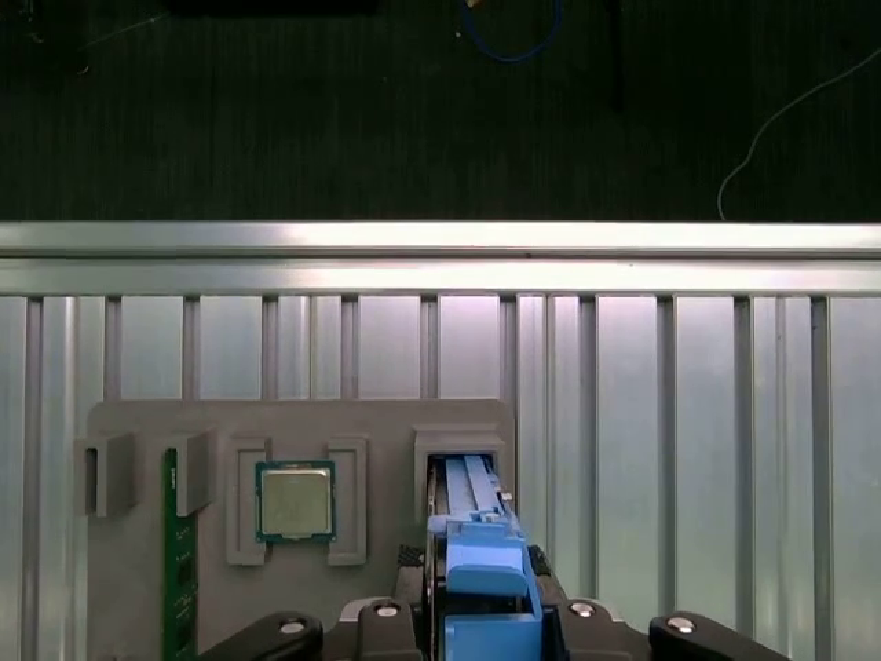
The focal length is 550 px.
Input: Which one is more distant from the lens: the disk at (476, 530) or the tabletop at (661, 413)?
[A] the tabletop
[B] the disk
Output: A
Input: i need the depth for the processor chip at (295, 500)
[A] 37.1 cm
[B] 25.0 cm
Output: B
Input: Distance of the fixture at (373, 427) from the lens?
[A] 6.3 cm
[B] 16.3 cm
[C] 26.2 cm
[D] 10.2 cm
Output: C
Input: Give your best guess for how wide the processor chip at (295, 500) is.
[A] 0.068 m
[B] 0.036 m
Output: B
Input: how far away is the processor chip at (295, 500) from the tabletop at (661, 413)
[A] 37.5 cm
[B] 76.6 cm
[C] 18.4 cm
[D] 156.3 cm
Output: C
